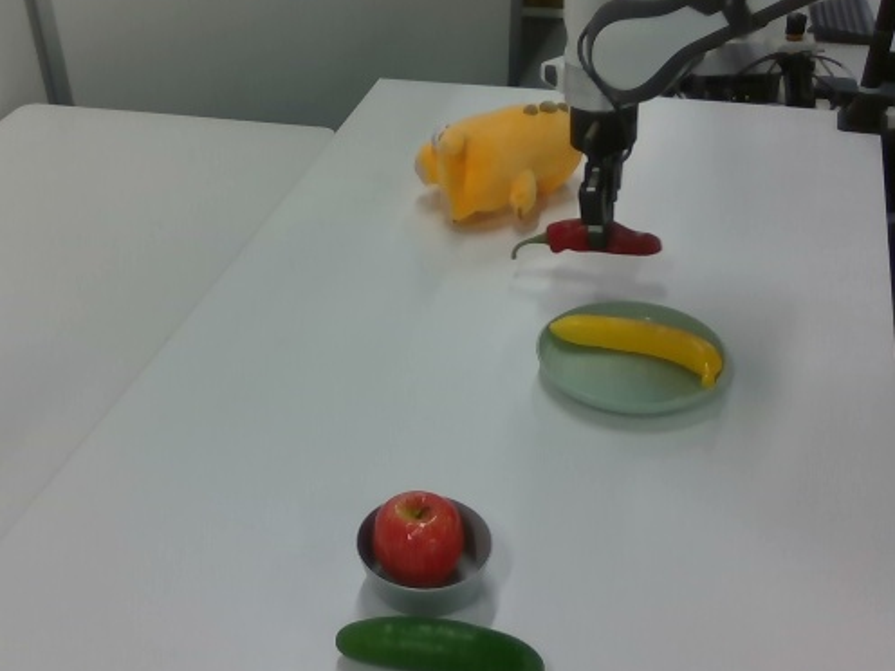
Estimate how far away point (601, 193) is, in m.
1.23
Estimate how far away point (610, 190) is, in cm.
127.1
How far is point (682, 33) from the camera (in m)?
1.01
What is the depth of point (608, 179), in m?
1.27
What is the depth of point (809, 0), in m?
0.95
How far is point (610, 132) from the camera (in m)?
1.22
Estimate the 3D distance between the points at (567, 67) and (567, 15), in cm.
5.8
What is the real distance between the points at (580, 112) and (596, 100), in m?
0.04
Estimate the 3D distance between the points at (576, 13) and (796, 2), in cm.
25.5
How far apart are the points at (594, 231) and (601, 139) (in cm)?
12.1
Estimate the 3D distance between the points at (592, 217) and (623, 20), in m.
0.28
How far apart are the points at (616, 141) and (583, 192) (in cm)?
6.5
